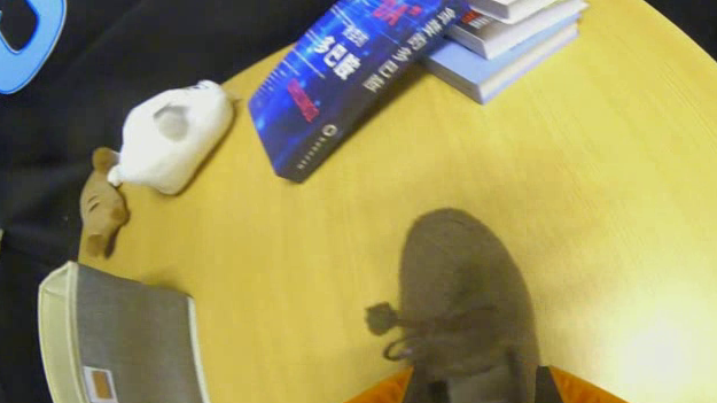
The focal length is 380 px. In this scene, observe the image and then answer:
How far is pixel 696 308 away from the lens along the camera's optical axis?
17.3 cm

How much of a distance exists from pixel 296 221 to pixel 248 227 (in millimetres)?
75

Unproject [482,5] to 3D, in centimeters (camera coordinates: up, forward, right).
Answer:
(22.6, 31.3, 10.4)

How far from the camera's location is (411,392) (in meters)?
0.124

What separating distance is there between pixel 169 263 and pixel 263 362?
0.792 feet

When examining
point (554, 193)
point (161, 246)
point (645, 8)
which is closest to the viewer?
point (554, 193)

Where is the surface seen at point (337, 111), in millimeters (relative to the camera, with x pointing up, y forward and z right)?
(101, 370, -25)

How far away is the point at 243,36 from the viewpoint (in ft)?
1.972

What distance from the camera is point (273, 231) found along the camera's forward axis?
40.9 centimetres

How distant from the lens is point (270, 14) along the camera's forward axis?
1.873ft

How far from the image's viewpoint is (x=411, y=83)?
41.0 centimetres

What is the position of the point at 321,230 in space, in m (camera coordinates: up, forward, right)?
(-0.032, 0.375, -0.037)

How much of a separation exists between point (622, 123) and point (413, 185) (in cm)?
20.2

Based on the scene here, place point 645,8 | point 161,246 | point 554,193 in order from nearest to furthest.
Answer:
point 554,193
point 645,8
point 161,246

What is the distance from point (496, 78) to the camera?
330mm

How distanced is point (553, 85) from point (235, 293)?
1.376ft

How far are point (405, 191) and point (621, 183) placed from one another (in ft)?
0.623

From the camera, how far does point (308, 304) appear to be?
34.8 cm

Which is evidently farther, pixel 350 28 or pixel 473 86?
pixel 350 28

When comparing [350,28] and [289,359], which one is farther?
[350,28]

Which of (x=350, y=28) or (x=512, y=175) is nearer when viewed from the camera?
(x=512, y=175)

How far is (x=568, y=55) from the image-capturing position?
32.6 cm

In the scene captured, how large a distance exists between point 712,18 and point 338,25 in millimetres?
675
